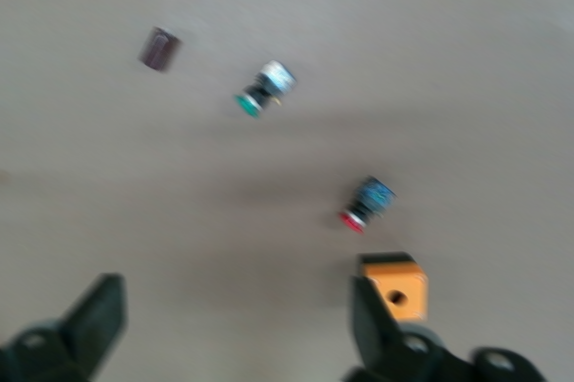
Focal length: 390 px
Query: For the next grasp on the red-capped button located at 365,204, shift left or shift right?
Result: right
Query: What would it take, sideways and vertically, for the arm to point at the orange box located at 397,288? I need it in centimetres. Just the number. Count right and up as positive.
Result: [19.7, -18.4]
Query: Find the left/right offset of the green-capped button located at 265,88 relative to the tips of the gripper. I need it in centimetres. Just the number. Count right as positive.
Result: 1.3
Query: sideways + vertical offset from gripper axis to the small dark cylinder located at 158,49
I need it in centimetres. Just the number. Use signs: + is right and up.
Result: [-12.9, 14.4]
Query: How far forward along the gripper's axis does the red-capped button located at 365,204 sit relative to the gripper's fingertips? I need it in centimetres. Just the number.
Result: 38.1
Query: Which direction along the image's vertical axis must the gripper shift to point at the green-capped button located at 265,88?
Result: up
